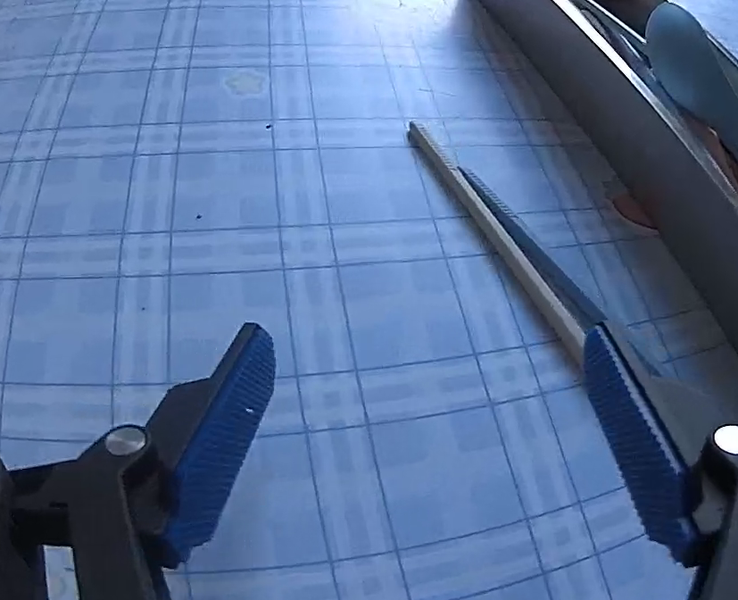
[request] Judging from the image, how far is point (138, 130) from point (14, 171), in metres? A rough figure will do. Digits only.
[reply] 0.05
[request] Compute the depth of point (682, 112) in camera coordinates. Measure in metres. A rough figure will do. Digits only.
[reply] 0.21
[request] Is it the case that point (555, 149) is closer to the camera than point (145, 469)?
[reply] no
